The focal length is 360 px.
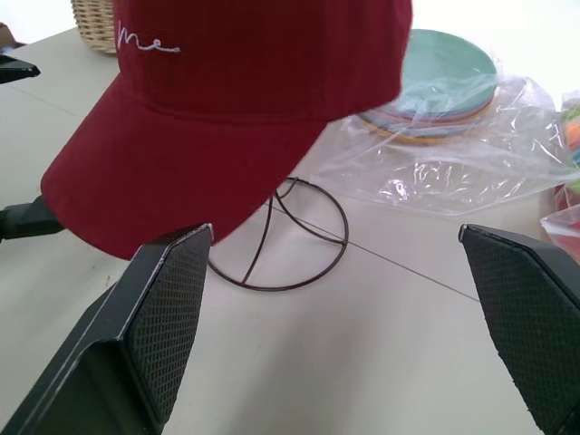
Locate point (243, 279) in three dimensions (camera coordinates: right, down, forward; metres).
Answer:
(-0.039, 0.060, 0.336)

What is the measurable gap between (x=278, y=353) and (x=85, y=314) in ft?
0.794

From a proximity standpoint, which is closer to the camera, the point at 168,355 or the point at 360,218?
the point at 168,355

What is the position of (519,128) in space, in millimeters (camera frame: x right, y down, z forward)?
(286, -108, 431)

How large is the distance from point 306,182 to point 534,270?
0.365 m

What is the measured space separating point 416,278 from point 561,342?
286 mm

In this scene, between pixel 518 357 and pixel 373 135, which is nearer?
pixel 518 357

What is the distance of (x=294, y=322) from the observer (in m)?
0.305

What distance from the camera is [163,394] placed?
68mm

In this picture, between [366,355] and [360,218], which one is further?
[360,218]

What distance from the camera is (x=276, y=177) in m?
0.186

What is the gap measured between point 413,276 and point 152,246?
30.6cm

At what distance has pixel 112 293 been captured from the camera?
6.5cm

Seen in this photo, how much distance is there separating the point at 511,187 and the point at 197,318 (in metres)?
0.423

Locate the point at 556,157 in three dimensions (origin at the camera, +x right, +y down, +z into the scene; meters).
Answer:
(0.305, -0.066, 0.395)

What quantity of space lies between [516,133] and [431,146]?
0.103 meters

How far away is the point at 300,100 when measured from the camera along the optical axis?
176 millimetres

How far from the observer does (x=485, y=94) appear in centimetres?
45.1

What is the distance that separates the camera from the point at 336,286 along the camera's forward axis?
1.088ft

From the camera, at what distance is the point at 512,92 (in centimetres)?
46.2

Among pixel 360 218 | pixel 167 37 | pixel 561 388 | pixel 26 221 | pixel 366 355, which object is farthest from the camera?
pixel 360 218

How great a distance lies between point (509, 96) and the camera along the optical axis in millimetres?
461

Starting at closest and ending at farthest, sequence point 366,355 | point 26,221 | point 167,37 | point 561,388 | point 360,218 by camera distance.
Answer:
point 561,388 < point 167,37 < point 26,221 < point 366,355 < point 360,218
